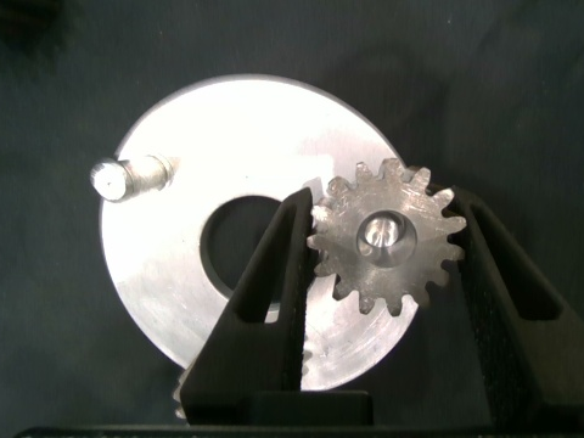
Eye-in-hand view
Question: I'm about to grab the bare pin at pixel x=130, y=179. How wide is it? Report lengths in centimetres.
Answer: Just about 1.3 cm.

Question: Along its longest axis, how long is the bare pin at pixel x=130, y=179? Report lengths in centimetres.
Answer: 3.0 cm or so.

